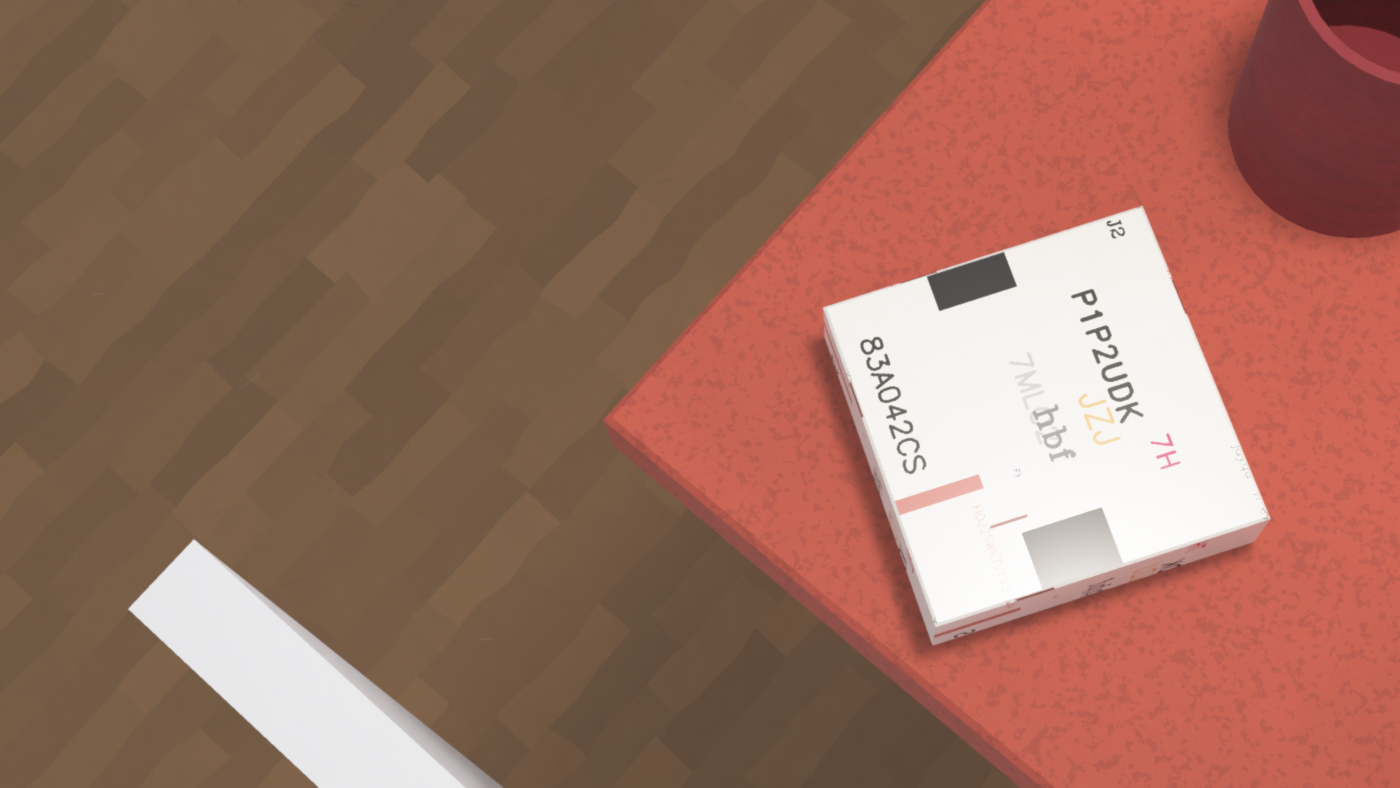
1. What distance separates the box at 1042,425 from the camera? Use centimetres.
57.3 cm
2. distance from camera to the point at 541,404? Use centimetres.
131.2 cm
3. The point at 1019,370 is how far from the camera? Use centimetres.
57.8 cm
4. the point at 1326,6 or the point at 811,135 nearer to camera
The point at 1326,6
